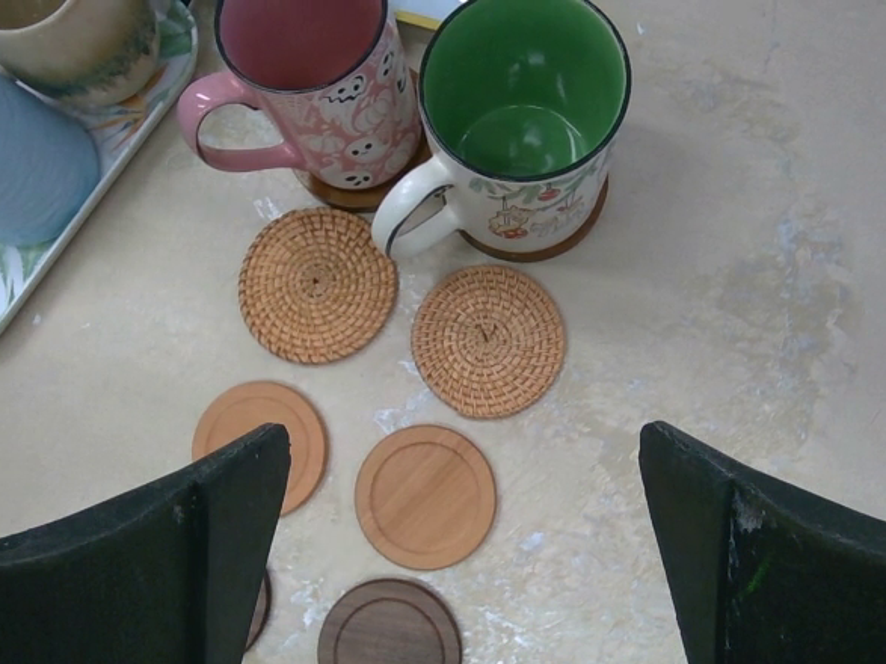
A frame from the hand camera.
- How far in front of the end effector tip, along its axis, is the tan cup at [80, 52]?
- Approximately 0.290 m.
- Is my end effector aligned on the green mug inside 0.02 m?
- Nope.
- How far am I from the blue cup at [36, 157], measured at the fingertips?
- Looks like 0.373 m.
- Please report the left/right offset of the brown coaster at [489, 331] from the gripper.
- From here, 0.016 m right.
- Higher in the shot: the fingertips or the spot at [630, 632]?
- In the shot, the fingertips appear higher than the spot at [630, 632].
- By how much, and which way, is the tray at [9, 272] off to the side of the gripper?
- It's 0.322 m left.
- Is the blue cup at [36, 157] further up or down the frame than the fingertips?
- In the frame, the blue cup at [36, 157] appears further up.
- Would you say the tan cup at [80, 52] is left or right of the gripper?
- It's left for the tan cup at [80, 52].
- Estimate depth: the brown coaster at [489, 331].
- 0.382 m, roughly.
